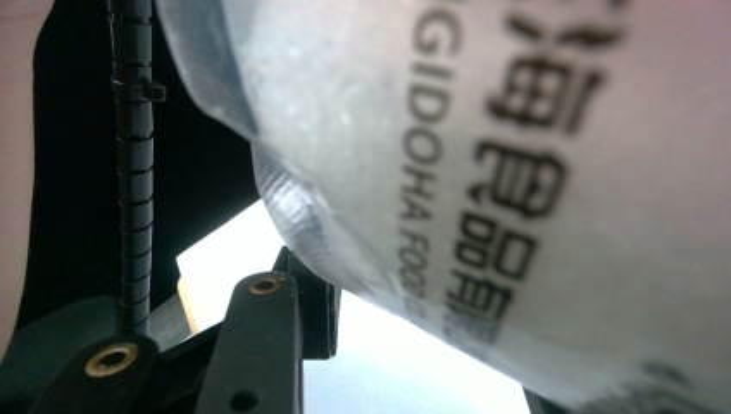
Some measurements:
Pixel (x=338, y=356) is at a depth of 0.250 meters.
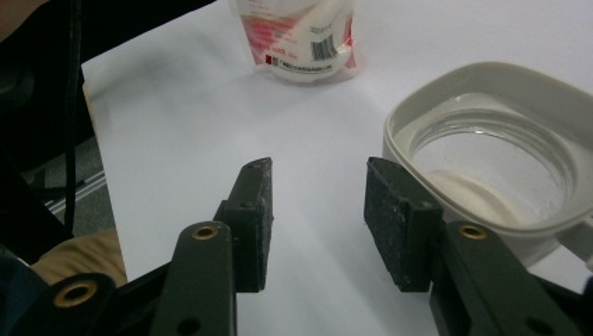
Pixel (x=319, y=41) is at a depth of 0.261 meters.
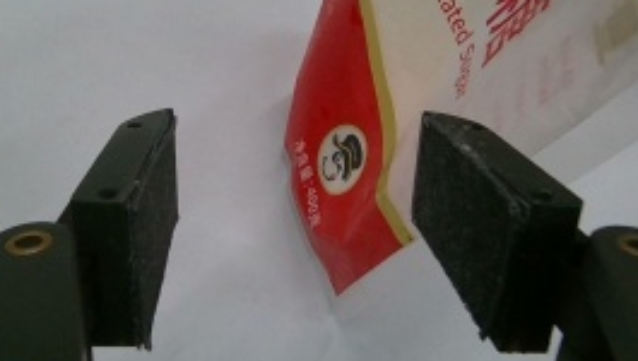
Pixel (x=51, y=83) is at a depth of 0.182 meters.
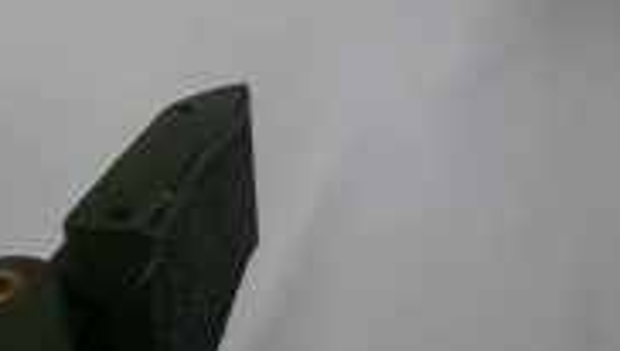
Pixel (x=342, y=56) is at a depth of 0.202 meters.
